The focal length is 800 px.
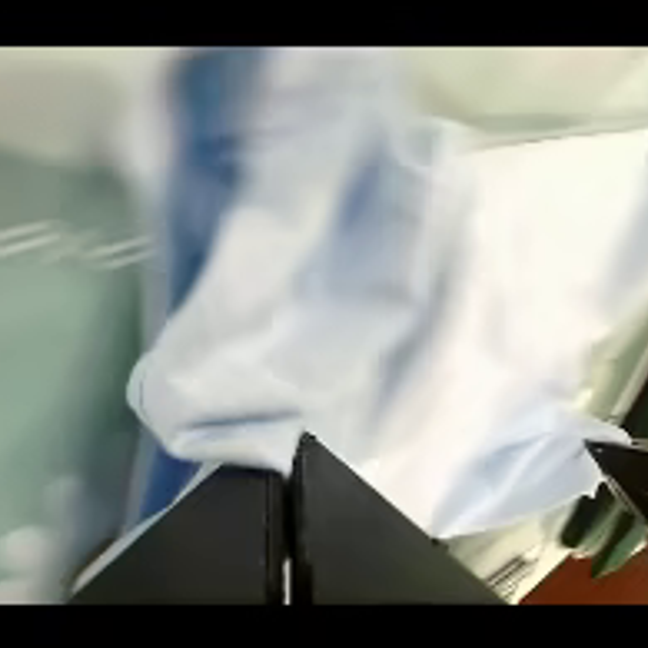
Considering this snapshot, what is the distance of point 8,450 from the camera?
213 mm

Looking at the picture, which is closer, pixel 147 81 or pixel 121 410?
pixel 147 81

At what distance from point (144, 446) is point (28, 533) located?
0.141ft

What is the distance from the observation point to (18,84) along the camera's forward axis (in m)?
0.162

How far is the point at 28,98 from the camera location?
6.53 inches

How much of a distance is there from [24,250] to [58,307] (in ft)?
0.069

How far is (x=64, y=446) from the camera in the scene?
0.229 metres

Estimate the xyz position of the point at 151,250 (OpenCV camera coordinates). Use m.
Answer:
(-0.047, -0.020, 0.216)

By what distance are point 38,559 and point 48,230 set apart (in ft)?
0.361

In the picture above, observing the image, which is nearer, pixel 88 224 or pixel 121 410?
pixel 88 224

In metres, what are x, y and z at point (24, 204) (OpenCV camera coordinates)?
(-0.067, -0.027, 0.179)

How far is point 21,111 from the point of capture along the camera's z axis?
166 mm

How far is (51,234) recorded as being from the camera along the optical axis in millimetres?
189

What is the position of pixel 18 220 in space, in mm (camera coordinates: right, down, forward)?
(-69, -23, 180)

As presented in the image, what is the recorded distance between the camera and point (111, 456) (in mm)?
244

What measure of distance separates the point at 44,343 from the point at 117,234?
34 mm

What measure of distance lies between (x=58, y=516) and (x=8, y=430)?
0.043m

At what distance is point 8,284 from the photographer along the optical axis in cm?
18.7

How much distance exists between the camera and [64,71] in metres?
0.169

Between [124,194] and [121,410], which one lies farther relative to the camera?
[121,410]

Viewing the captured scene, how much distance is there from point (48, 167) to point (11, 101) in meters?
0.019
